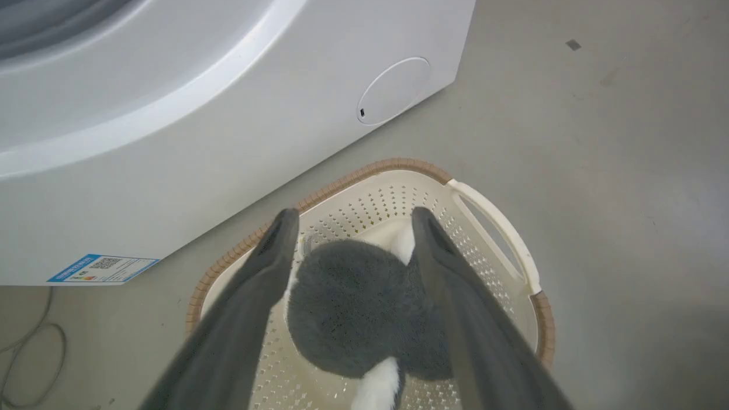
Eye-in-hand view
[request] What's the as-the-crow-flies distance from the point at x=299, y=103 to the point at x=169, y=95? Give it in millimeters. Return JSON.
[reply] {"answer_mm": 126}
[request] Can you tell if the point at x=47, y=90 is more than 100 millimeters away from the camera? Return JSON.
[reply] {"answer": true}
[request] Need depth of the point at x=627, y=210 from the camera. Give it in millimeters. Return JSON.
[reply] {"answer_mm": 375}
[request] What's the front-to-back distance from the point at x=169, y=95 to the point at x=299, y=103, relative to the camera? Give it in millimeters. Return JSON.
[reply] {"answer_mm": 87}
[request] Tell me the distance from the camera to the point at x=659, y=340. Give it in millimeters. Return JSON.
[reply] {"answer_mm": 330}
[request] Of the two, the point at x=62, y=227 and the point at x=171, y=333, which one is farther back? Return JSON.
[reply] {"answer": "point at x=171, y=333"}
